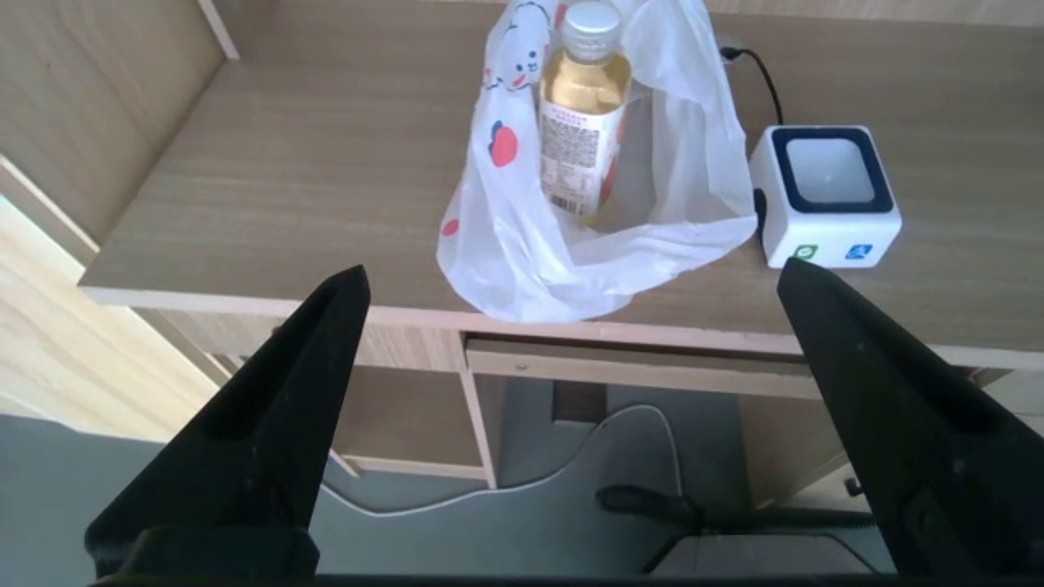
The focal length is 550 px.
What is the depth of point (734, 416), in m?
1.093
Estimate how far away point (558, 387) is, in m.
1.137
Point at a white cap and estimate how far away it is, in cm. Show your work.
Position in the image: (584, 46)
Edges: (561, 31), (620, 31)
Apparent size = 620 − 561 = 59 px
Physical size ≈ 3.8 cm
Distance = focal length × physical size / apparent size = 550 × 3.8 / 59 = 35.4 cm
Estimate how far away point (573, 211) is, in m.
0.462
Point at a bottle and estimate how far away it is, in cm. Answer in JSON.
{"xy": [584, 80], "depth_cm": 36.8}
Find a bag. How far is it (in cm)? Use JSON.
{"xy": [542, 269], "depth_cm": 34.8}
